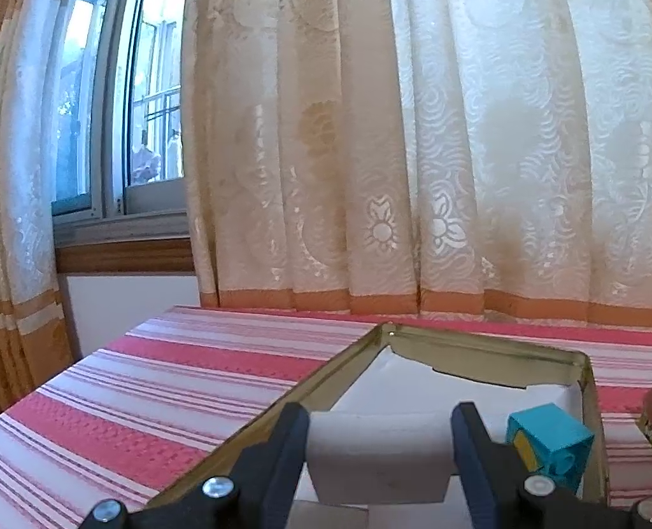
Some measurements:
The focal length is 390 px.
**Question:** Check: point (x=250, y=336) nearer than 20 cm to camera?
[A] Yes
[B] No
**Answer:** [B] No

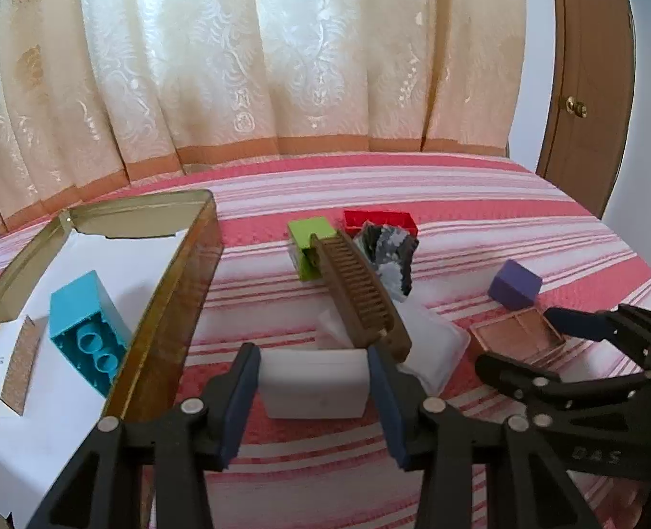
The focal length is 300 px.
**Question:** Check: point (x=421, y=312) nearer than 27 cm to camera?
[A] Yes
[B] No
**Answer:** [A] Yes

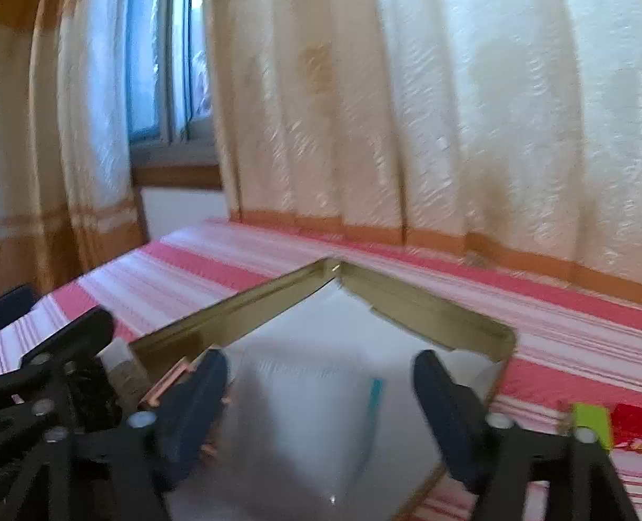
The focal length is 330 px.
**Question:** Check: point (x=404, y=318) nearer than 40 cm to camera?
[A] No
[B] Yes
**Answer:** [B] Yes

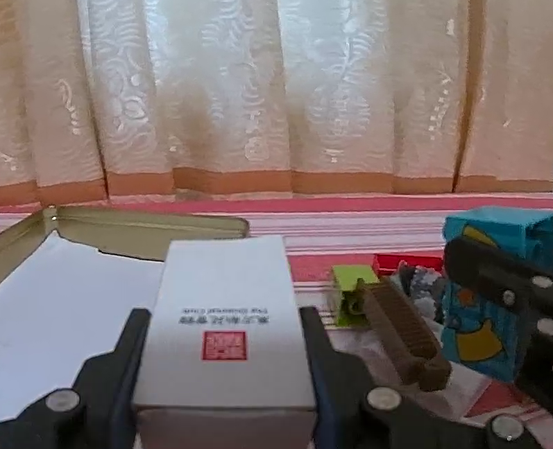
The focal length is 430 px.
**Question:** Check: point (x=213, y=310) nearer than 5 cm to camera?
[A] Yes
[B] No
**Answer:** [B] No

